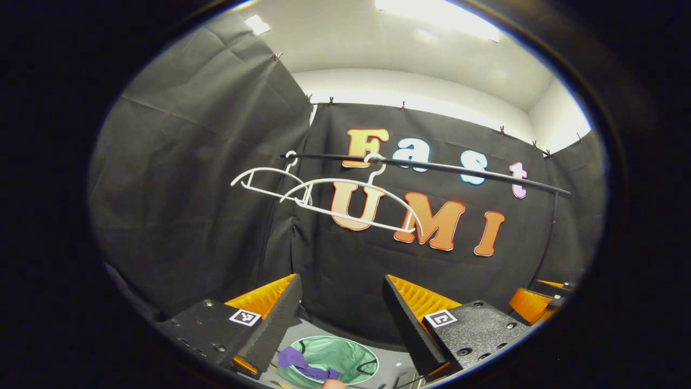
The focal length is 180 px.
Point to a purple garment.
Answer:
[302,364]

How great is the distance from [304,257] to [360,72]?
2.575m

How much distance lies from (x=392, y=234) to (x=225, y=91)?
1140 millimetres

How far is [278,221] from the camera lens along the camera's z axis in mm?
1041

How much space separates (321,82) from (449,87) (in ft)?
5.710

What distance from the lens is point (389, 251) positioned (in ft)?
2.865

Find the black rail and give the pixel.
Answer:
(464, 170)

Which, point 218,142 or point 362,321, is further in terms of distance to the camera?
point 362,321

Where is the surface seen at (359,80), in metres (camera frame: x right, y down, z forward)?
(0.194, -1.748, 1.768)

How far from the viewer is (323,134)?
48.38 inches

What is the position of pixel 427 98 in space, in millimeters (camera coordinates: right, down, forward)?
(951, -1291, 1507)

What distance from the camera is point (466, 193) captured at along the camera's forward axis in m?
0.763

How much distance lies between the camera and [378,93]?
5.512ft

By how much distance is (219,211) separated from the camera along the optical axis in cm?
59.2

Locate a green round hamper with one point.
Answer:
[346,359]

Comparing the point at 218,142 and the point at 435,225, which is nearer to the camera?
the point at 218,142

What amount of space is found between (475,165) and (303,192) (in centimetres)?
111.9

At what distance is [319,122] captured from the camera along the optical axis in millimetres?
1242

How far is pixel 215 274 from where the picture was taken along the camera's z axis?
1.754 feet

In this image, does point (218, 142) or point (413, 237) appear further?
point (413, 237)
